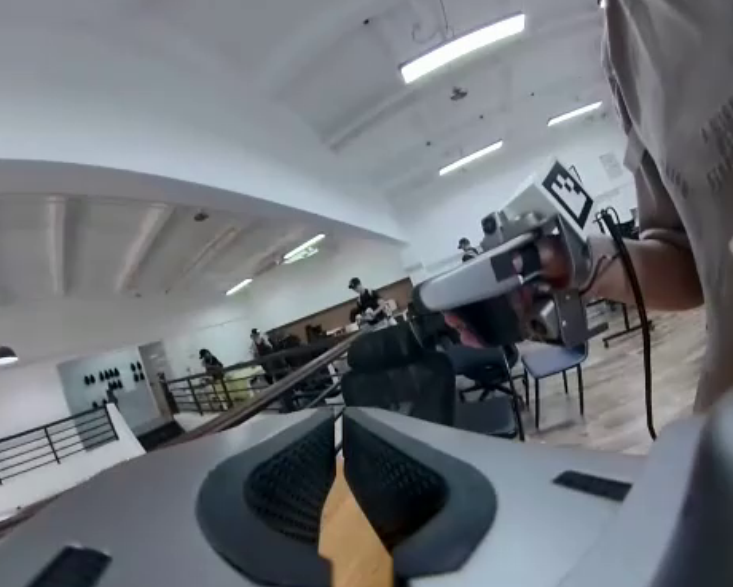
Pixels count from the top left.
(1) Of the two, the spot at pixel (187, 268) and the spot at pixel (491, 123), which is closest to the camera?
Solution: the spot at pixel (491, 123)
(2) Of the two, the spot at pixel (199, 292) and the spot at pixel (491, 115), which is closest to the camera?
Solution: the spot at pixel (491, 115)
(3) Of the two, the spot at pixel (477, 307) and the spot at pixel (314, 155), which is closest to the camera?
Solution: the spot at pixel (477, 307)
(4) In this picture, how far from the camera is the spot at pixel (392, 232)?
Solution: 4.46 m
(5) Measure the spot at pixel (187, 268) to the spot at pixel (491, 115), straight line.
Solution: 6.77 m
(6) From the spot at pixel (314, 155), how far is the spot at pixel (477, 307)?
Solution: 2.89 m
